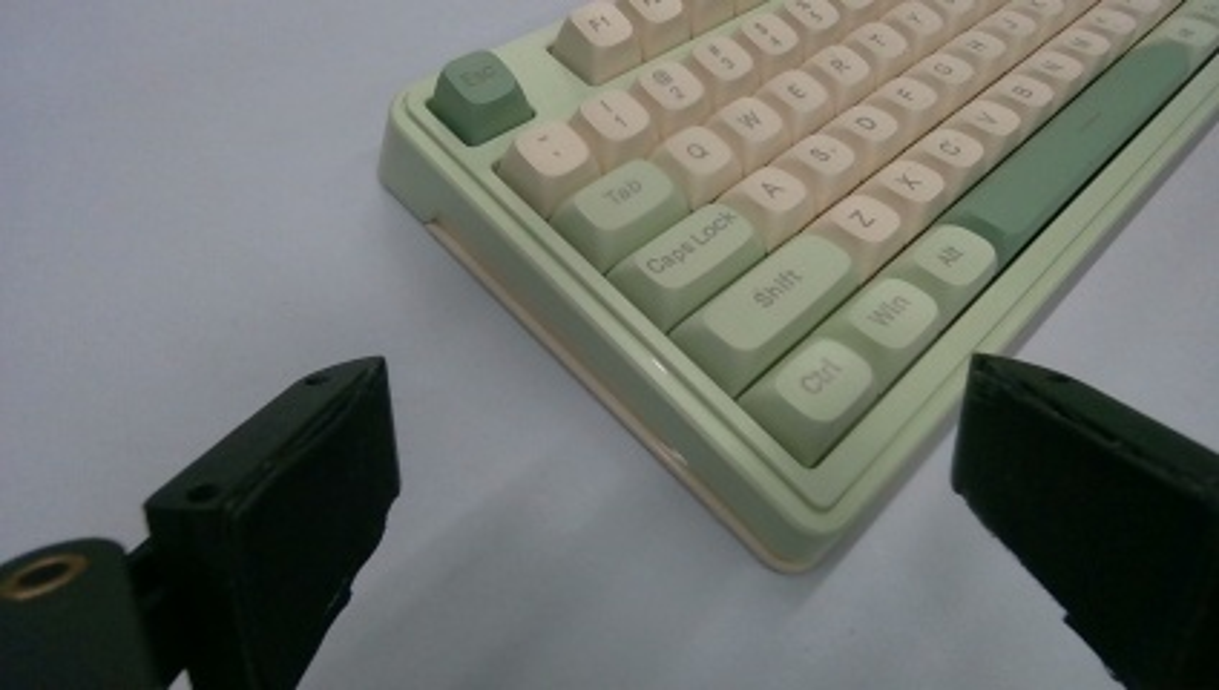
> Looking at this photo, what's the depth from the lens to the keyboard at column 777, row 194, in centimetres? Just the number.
14.1
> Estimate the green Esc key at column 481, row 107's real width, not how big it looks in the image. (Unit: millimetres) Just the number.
19
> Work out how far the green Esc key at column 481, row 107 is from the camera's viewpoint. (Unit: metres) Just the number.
0.143
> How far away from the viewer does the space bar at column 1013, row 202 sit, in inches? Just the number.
5.8
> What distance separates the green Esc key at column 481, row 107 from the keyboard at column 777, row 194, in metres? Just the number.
0.070
